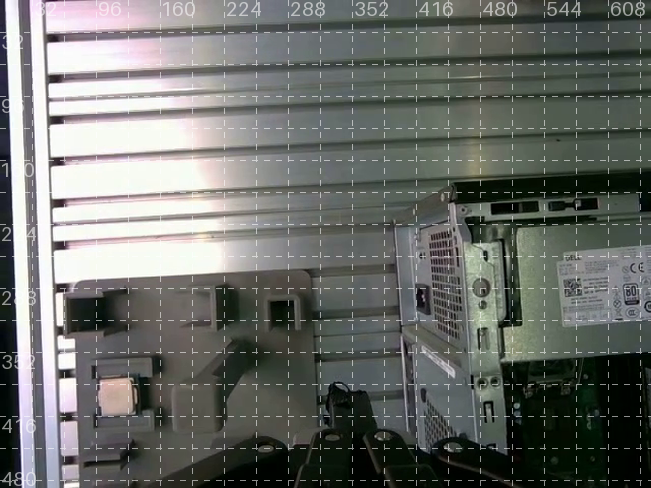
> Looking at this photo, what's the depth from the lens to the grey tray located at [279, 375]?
Roughly 37.0 cm
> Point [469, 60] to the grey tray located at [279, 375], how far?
Roughly 35.5 cm
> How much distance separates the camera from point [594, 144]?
Roughly 39.4 cm
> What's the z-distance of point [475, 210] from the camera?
Roughly 21.6 cm
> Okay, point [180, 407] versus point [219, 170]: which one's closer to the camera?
Point [180, 407]
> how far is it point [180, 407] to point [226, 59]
Roughly 31.5 cm
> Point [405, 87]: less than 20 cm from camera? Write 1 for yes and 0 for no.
0
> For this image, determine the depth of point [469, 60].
Roughly 39.3 cm
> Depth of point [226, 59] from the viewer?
Roughly 38.5 cm
